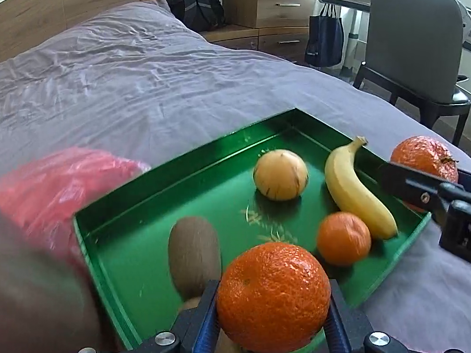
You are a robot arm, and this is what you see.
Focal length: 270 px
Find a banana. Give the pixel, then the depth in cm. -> x=355, y=193, 24.2 cm
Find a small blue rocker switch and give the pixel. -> I can't answer that: there isn't a small blue rocker switch in the photo.
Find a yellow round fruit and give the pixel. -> x=280, y=174
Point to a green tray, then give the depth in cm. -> x=127, y=202, 24.5 cm
